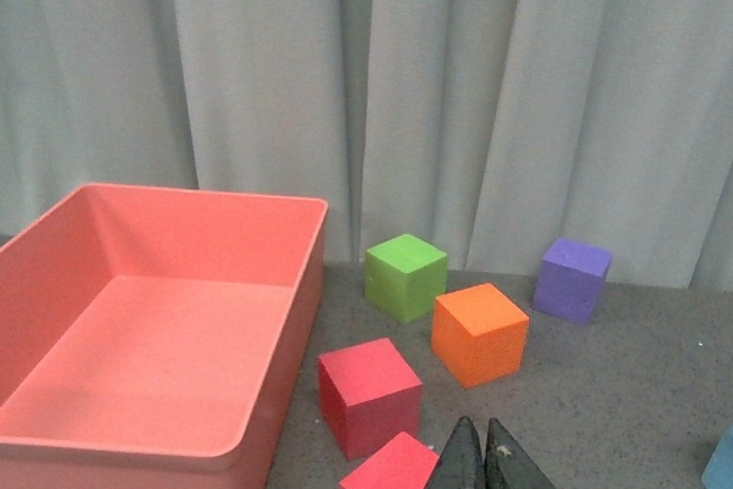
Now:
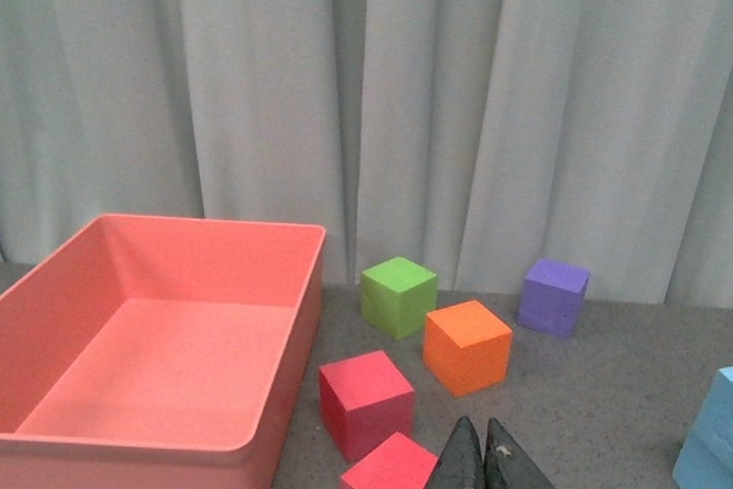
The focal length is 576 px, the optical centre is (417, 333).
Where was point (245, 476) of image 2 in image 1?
[234, 480]
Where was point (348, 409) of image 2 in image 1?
[349, 404]
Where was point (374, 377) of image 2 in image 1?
[378, 368]
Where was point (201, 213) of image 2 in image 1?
[195, 183]
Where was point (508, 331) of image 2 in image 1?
[523, 318]
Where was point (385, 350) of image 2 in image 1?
[391, 336]
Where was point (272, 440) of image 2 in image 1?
[265, 438]
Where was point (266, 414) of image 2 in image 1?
[257, 412]
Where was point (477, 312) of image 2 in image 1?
[491, 297]
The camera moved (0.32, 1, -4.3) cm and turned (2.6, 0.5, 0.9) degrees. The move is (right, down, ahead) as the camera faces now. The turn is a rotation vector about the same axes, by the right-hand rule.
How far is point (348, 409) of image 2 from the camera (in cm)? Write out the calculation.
Match in image 1: (349, 404)
Lens distortion: small
Without the rotation = (349, 404) rotated by (-2.6, -0.5, -0.9) degrees = (345, 432)
Shift in y = 432 - 409 = 23 px
Pixels from centre = 432 - 333 = 99 px
Depth = (focal length * move down - pixels from centre * move ahead) / shift = (576 * 1 - 99 * (-4.3)) / 23 = (576 - (-425.7)) / 23 = 1001.7 / 23 = 43.6 cm
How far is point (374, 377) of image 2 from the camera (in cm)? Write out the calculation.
Match in image 1: (378, 368)
Lens distortion: small
Without the rotation = (378, 368) rotated by (-2.6, -0.5, -0.9) degrees = (374, 395)
Shift in y = 395 - 377 = 18 px
Pixels from centre = 395 - 333 = 62 px
Depth = (focal length * move down - pixels from centre * move ahead) / shift = (576 * 1 - 62 * (-4.3)) / 18 = (576 - (-266.6)) / 18 = 842.6 / 18 = 46.8 cm
